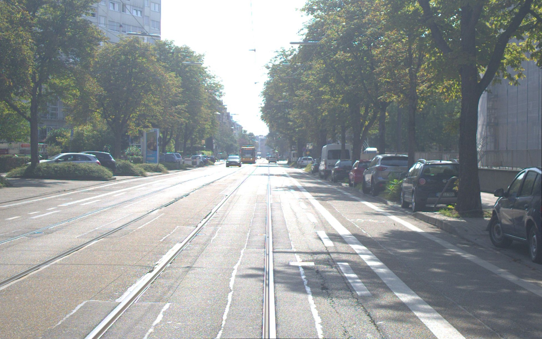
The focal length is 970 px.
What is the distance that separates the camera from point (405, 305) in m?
10.0

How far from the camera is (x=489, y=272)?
1393cm

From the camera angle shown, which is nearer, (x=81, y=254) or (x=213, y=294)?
(x=213, y=294)

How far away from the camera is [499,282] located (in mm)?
12750

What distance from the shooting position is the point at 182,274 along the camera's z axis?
12.6 metres

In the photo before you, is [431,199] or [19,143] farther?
[19,143]

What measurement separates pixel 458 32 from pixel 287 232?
929 centimetres

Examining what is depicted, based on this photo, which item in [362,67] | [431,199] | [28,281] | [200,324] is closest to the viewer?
[200,324]

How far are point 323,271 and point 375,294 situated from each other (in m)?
2.11

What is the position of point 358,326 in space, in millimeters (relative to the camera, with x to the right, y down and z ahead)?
(820, 1470, 8931)

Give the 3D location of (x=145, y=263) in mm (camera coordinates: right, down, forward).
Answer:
(-1737, 1361, 13559)

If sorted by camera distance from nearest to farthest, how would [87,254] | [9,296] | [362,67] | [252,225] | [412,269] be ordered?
[9,296] < [412,269] < [87,254] < [252,225] < [362,67]

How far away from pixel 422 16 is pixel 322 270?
532 inches

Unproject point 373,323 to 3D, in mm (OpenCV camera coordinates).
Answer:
(953, 1427, 8832)

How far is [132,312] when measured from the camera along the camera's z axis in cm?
974

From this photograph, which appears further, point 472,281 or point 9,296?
point 472,281

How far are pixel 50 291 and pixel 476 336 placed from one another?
478 centimetres

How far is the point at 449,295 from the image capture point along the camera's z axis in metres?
11.2

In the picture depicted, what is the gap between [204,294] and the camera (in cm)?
1066

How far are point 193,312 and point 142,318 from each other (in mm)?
576

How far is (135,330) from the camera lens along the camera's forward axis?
8480 mm

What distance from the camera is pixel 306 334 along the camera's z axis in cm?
846

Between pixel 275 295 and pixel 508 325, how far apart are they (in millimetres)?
2747
